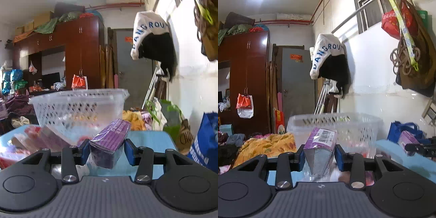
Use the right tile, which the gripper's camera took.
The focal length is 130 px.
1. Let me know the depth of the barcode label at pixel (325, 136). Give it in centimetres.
15 cm
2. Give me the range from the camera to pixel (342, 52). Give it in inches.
58 in
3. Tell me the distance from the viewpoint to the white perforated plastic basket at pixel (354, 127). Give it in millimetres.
310 mm
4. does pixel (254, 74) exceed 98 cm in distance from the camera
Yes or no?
Yes
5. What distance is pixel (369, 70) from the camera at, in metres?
1.13 m
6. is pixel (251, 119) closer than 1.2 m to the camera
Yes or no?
No
